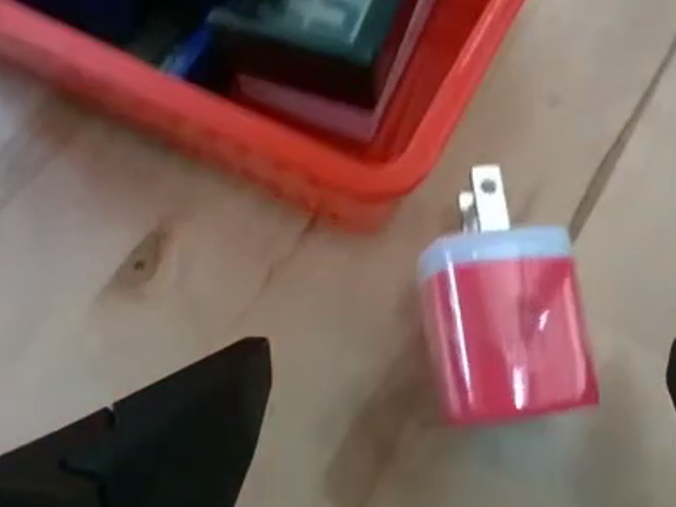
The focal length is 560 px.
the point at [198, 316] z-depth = 13.1 cm.
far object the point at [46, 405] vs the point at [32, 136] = The point at [32, 136].
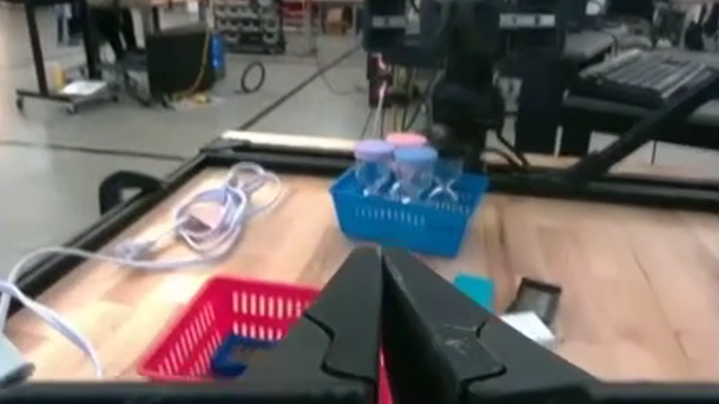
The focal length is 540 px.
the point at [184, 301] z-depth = 47.2 cm.
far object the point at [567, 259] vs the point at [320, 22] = The point at [320, 22].
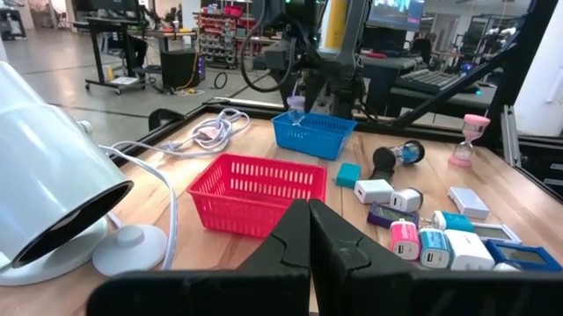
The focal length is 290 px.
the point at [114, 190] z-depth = 27.0 cm.
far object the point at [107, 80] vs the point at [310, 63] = The point at [107, 80].
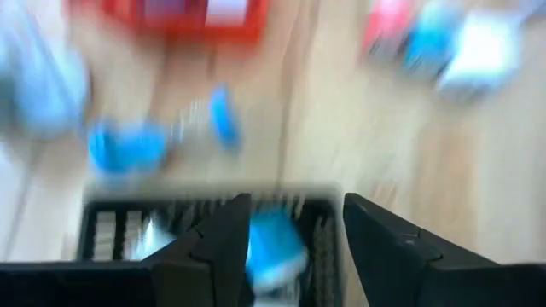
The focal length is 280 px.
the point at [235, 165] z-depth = 21.7 cm.
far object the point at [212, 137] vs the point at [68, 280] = The point at [212, 137].
